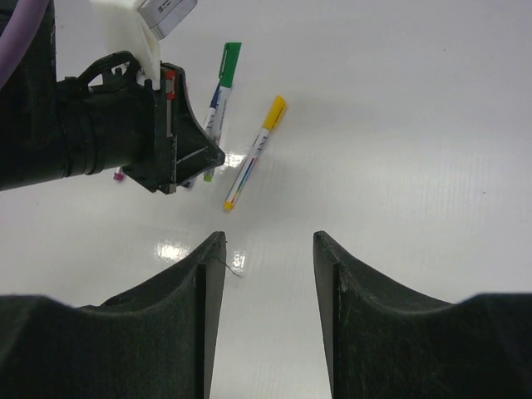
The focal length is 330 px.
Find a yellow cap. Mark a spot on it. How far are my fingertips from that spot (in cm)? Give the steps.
Where the fingertips would meet: pixel (269, 238), depth ~ 15.0 cm
Yellow cap: pixel (278, 108), depth ~ 36.9 cm
Forward = object depth - fingertip depth = 36.9 - 15.0 = 21.9 cm
Right of the fingertips ~ 0.8 cm
Down from the fingertips ~ -12.4 cm
Distance = sqrt(forward**2 + right**2 + down**2) = sqrt(21.9**2 + 0.8**2 + (-12.4)**2) = 25.2 cm
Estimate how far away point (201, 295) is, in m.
0.096
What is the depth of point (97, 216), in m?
0.394
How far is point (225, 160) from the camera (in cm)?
37.6
